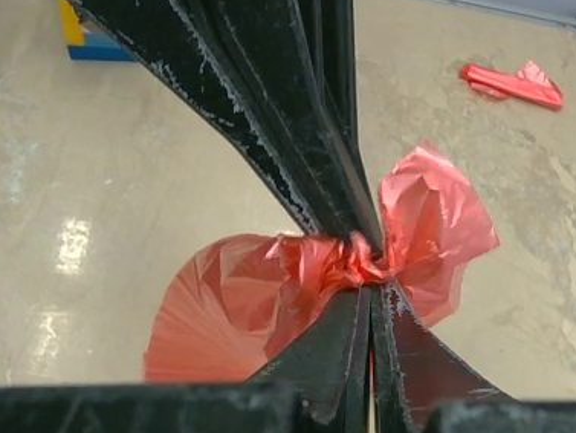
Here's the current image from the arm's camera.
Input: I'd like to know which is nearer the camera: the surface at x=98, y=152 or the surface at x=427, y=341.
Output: Closer: the surface at x=427, y=341
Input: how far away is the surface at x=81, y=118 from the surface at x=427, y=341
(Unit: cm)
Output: About 53.0 centimeters apart.
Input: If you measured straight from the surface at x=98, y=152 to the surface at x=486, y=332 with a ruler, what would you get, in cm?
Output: Close to 38.5 centimeters.
